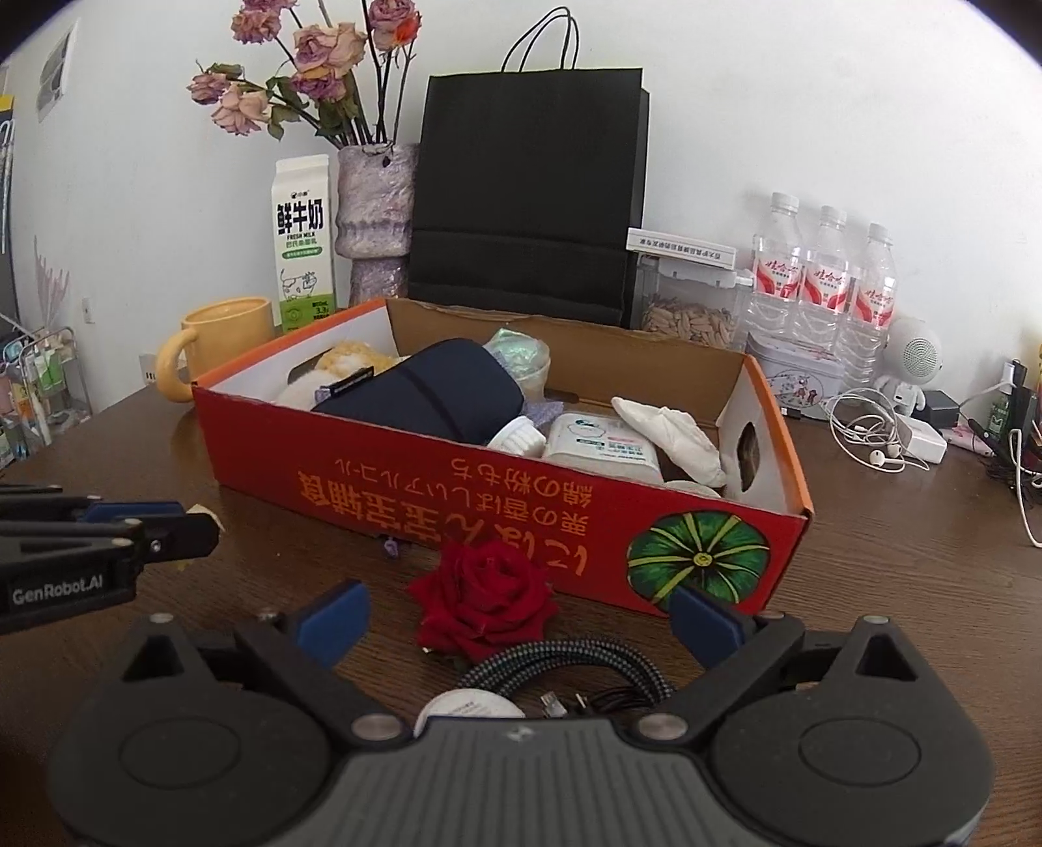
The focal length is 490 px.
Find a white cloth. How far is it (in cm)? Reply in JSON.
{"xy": [671, 430], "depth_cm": 26.7}
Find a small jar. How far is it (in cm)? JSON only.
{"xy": [521, 356], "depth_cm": 35.2}
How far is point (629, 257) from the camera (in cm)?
45.2
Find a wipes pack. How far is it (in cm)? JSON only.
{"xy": [600, 444], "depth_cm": 25.5}
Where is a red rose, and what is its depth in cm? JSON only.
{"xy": [486, 600], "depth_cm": 17.6}
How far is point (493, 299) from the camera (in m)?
0.52
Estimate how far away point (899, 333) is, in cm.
42.7
